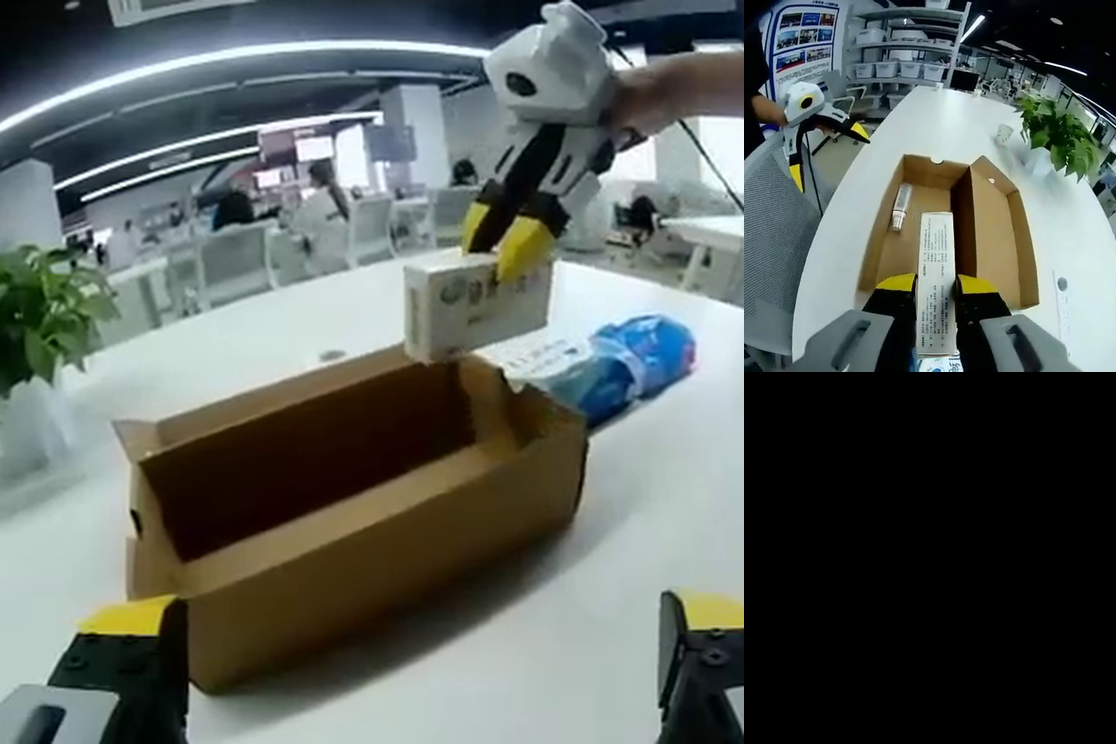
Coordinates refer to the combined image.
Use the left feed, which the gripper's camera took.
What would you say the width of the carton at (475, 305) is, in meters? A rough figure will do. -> Roughly 0.06 meters
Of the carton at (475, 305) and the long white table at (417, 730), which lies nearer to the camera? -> The long white table
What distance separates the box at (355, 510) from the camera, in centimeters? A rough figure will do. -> Roughly 35 centimeters
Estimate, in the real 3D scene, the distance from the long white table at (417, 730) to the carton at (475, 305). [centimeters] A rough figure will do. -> Roughly 26 centimeters
